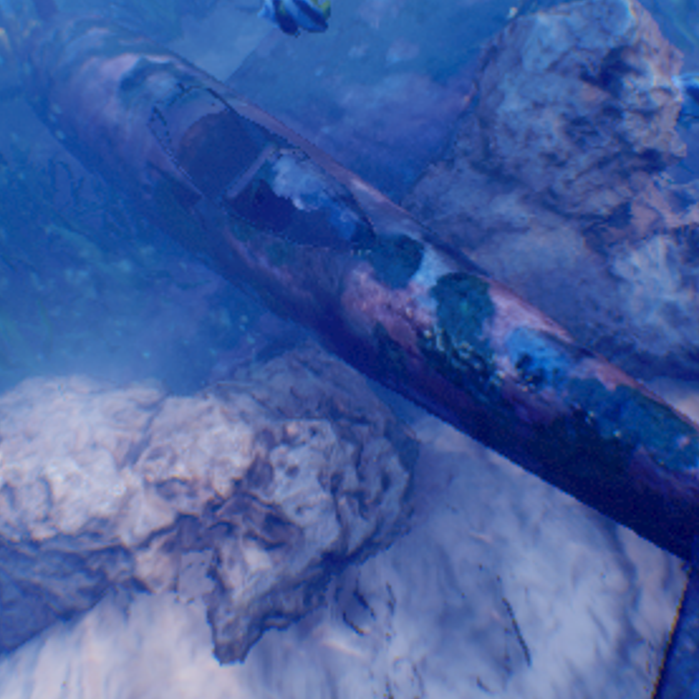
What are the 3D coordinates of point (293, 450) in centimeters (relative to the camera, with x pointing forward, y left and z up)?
(529, 36, -59)

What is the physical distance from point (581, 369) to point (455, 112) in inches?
140

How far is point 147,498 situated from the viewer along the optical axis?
5.23 m

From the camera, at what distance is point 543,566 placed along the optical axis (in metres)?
5.16

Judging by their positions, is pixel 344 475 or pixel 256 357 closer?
pixel 344 475

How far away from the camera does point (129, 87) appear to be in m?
6.82

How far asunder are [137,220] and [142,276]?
54cm

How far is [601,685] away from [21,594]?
3664 mm

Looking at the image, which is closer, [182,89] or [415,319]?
[415,319]

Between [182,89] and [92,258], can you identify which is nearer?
[182,89]

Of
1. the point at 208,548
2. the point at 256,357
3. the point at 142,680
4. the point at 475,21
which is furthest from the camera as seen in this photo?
the point at 475,21

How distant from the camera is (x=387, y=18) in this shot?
7.68m

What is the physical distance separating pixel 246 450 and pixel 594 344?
8.53 feet

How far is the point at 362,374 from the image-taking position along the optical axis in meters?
6.27

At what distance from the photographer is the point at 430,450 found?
606 centimetres

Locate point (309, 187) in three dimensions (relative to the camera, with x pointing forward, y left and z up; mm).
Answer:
(5205, 271, 1083)

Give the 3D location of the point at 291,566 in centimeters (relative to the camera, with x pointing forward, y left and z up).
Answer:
(530, 37, -129)

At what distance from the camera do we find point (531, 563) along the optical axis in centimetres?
521

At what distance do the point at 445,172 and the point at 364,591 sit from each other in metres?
3.02

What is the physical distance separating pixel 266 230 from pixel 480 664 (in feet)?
9.83

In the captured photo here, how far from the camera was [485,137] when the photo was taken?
587cm

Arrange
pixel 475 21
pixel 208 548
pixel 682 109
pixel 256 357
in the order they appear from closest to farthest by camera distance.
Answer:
pixel 208 548 < pixel 682 109 < pixel 256 357 < pixel 475 21

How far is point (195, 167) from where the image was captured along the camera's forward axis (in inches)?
252
